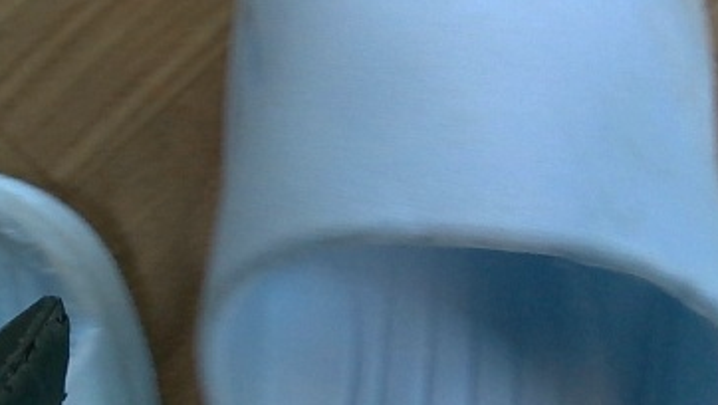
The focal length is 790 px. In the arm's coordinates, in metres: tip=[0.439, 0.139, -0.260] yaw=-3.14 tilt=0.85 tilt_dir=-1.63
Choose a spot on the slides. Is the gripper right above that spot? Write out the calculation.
Slides: at (480, 60)
Spot straight below the gripper: (352, 352)
Error right in the image ~ 0.014 m
Error up in the image ~ 0.038 m
Image right, in the arm's axes = (cos(yaw), sin(yaw)) = (cos(-3.14), sin(-3.14)) = (-1.000, -0.002)
Image up, in the arm's axes = (-sin(yaw), cos(yaw)) = (0.002, -1.000)
Move = error right * image right + error up * image up = 0.014 * (-1.000, -0.002) + 0.038 * (0.002, -1.000) = (-0.014, -0.038) m
Target = tip + move = (0.439, 0.139) + (-0.014, -0.038) = (0.425, 0.101) m
Distance to move = sqrt((-0.014)**2 + (-0.038)**2) = 0.040 m
Lined up (within 0.02 m)? 0.040 >= 0.02, so no
